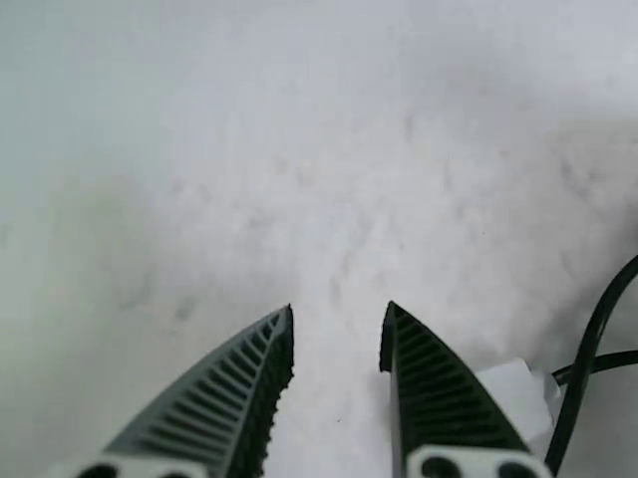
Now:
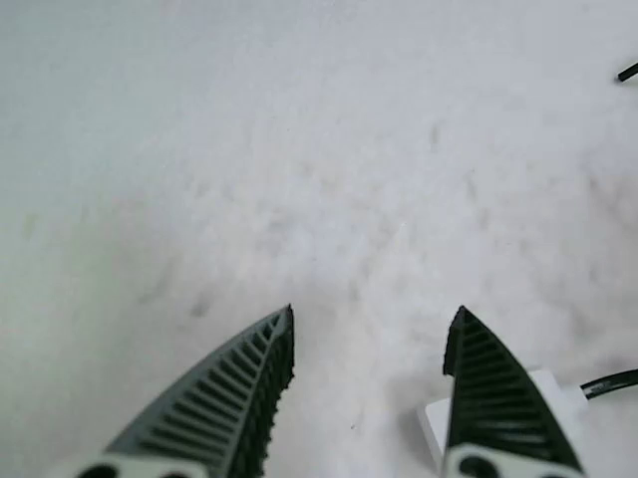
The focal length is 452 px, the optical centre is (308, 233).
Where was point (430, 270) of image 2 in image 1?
[408, 263]
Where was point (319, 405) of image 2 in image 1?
[306, 401]
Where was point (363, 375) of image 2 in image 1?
[347, 370]
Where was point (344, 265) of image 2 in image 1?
[324, 262]
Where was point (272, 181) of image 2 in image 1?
[248, 179]
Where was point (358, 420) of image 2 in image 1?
[343, 413]
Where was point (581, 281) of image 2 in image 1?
[554, 267]
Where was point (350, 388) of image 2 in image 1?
[335, 383]
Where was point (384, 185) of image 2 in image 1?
[360, 179]
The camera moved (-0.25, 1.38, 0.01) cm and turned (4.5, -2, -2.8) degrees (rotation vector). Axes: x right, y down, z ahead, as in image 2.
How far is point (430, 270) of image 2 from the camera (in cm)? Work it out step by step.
In image 1: (408, 263)
Lens distortion: small
Corrected for the turn = (408, 263) rotated by (-4.5, 2, 2.8) degrees = (423, 305)
Shift in y = 305 - 270 = 35 px
Pixels from centre = 305 - 233 = 72 px
Depth = (focal length * move down - pixels from centre * move ahead) / shift = (452 * 1.38 - 72 * 0.01) / 35 = (623.76 - 0.72) / 35 = 623.04 / 35 = 17.8 cm
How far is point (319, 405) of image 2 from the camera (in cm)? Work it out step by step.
In image 1: (306, 401)
Lens distortion: small
Corrected for the turn = (306, 401) rotated by (-4.5, 2, 2.8) degrees = (313, 443)
Shift in y = 443 - 405 = 38 px
Pixels from centre = 443 - 233 = 210 px
Depth = (focal length * move down - pixels from centre * move ahead) / shift = (452 * 1.38 - 210 * 0.01) / 38 = (623.76 - 2.1) / 38 = 621.66 / 38 = 16.4 cm
